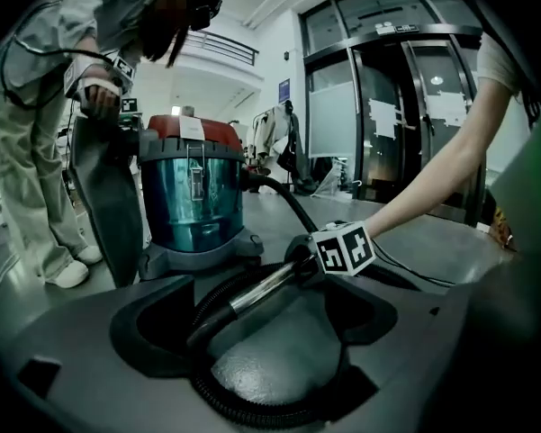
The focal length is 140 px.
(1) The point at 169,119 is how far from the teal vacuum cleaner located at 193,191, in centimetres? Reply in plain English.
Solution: Straight-line distance, the teal vacuum cleaner located at 193,191 to the point at 169,119: 18.1 cm.
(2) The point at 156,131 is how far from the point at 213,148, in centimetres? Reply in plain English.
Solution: Straight-line distance, the point at 213,148 to the point at 156,131: 14.4 cm.
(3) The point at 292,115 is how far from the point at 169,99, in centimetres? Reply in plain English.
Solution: Straight-line distance, the point at 169,99 to the point at 292,115: 341.1 cm.
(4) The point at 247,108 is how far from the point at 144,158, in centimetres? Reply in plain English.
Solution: Straight-line distance, the point at 144,158 to the point at 247,108: 384.6 cm.
